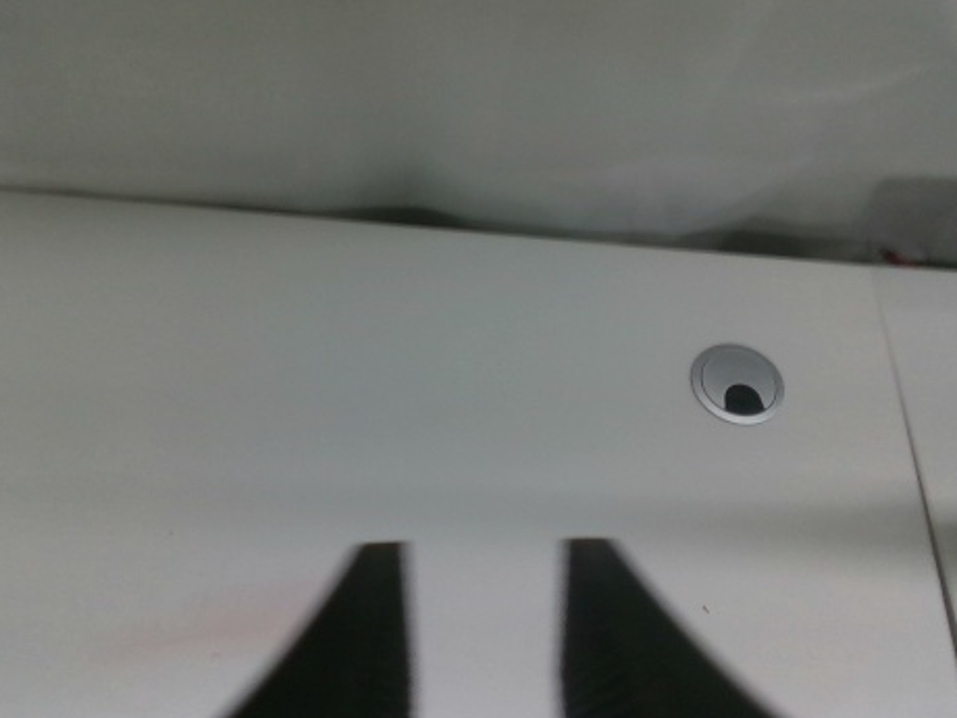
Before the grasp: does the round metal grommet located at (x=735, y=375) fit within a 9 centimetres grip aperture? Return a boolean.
true
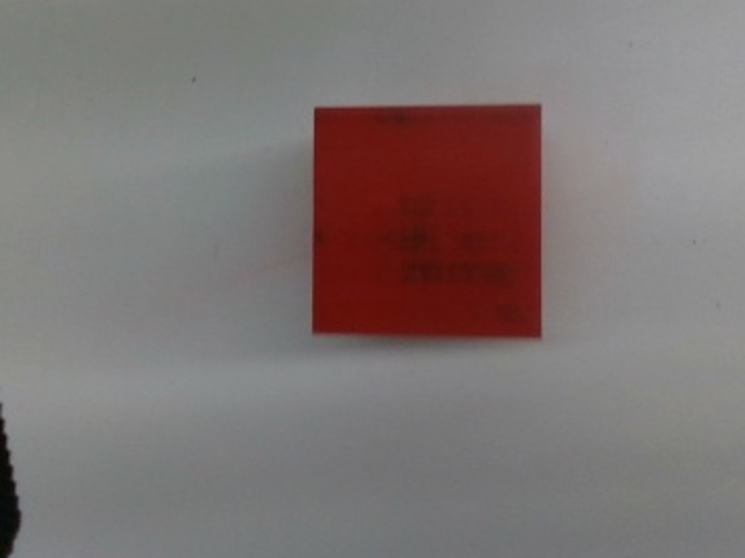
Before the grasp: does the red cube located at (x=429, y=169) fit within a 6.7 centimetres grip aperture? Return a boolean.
true
